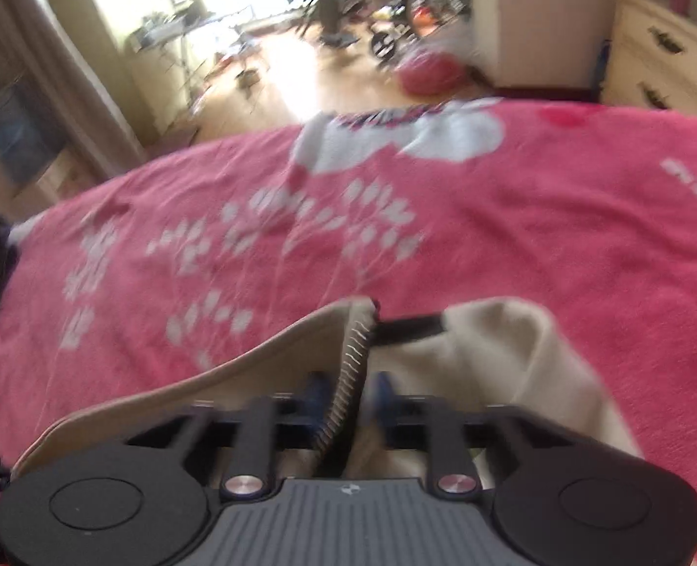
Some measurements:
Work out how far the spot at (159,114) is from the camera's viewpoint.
1.52 m
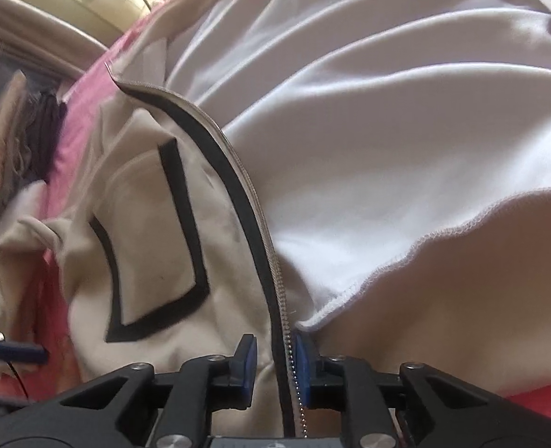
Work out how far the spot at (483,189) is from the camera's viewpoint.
0.16 m
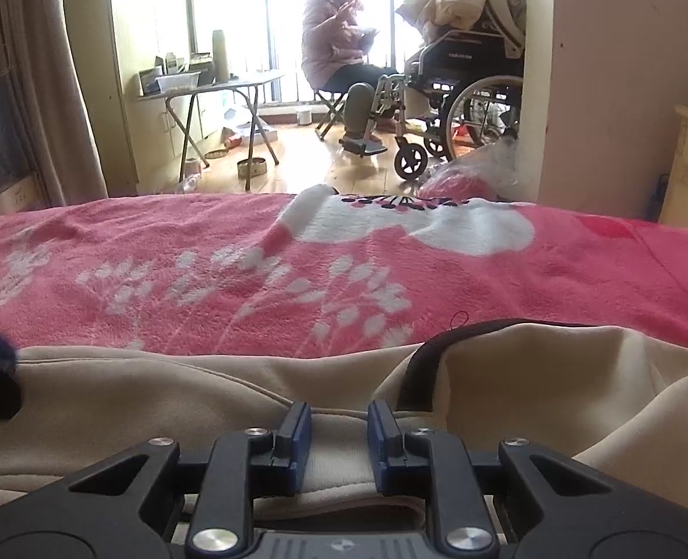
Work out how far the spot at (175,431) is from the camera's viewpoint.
0.13 m
